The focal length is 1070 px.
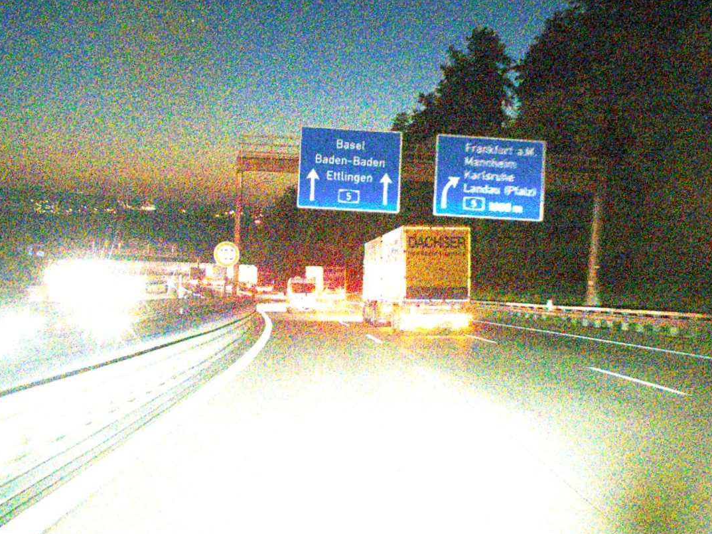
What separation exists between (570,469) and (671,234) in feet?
163

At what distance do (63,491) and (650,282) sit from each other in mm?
46744

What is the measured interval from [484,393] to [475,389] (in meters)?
0.83

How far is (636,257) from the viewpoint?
188 feet

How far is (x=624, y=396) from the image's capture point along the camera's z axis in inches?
636

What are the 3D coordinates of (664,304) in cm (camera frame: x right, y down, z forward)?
(1459, 169, 5027)

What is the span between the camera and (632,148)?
66.4 meters

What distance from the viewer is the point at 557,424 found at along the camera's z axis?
41.9 feet

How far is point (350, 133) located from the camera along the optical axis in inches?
2175

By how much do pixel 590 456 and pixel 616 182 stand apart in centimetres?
6149

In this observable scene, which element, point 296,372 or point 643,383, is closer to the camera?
point 643,383

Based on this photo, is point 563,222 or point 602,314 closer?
point 602,314

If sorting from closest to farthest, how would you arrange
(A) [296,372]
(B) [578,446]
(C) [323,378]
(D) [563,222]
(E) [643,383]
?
(B) [578,446], (E) [643,383], (C) [323,378], (A) [296,372], (D) [563,222]

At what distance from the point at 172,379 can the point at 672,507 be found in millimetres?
12466

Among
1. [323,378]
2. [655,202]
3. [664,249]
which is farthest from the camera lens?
[655,202]

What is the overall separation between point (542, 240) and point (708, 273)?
3164cm

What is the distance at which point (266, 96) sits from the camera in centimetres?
5456

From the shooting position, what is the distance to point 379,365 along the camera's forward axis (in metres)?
23.5

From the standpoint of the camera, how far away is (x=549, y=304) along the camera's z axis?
191ft

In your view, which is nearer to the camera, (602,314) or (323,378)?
(323,378)

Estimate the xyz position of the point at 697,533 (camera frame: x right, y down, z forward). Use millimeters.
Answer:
(2218, 1650, 6871)

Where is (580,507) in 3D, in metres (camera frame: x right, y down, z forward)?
(1.66, 1.68, 7.82)

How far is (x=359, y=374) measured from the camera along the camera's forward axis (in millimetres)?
20706
